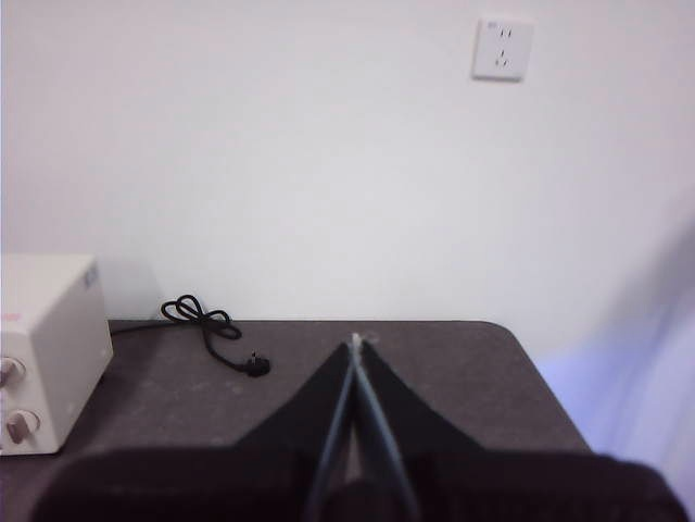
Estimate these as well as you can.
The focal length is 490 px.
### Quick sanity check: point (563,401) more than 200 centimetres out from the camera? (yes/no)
No

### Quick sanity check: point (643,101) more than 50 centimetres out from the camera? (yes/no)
Yes

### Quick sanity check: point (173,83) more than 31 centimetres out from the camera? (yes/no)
Yes

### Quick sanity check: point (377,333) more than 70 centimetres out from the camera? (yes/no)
Yes

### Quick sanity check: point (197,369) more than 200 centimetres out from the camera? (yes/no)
No

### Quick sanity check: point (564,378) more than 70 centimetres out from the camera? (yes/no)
Yes

